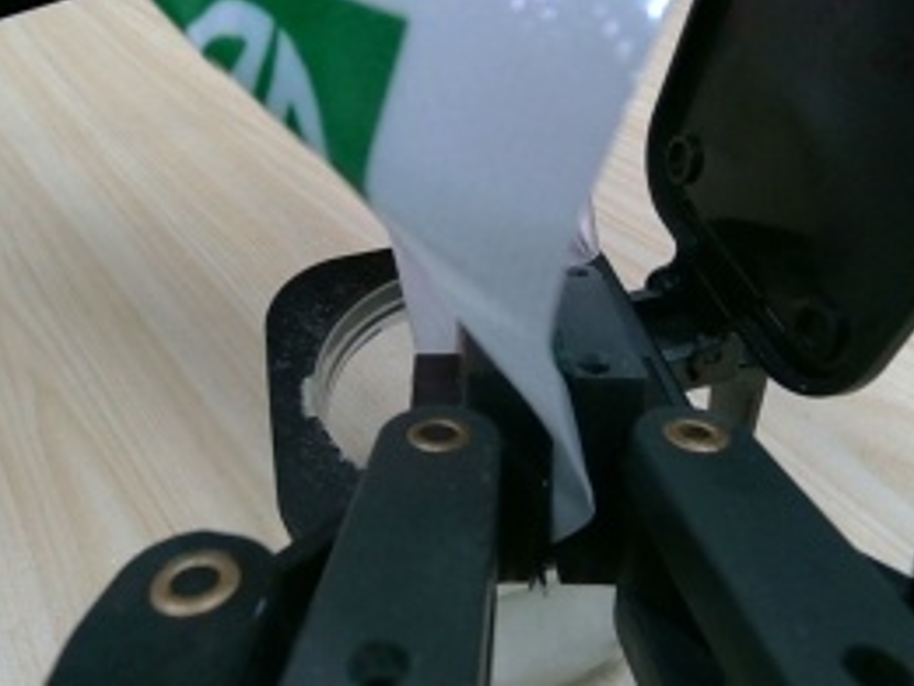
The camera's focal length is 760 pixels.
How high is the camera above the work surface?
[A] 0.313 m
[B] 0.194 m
[B] 0.194 m
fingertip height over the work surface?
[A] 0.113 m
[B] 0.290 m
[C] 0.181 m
[A] 0.113 m
